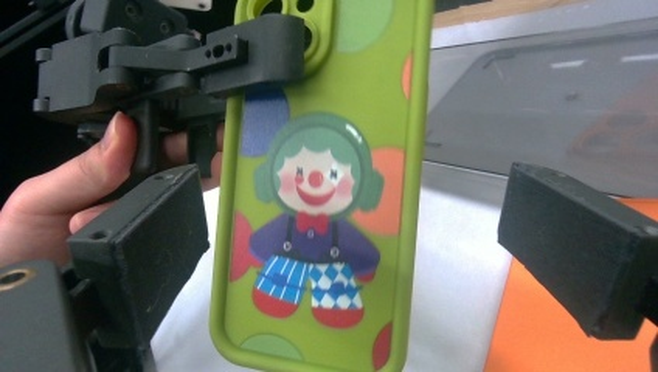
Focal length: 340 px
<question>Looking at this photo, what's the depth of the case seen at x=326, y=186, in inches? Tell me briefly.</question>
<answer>Looking through the camera, the case seen at x=326, y=186 is about 4.0 in away.</answer>
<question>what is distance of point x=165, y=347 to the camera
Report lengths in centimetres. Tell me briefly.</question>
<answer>Relative to the camera, point x=165, y=347 sits at a depth of 28.4 cm.</answer>
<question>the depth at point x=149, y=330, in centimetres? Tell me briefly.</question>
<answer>Point x=149, y=330 has a depth from the camera of 8.0 cm.</answer>
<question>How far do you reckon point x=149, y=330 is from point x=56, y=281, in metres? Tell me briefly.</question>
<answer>From point x=149, y=330 to point x=56, y=281 it is 0.024 m.</answer>
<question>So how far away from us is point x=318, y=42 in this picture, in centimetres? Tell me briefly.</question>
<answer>Point x=318, y=42 appears at a camera distance of 10.3 cm.</answer>
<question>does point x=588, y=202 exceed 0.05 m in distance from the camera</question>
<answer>Yes</answer>
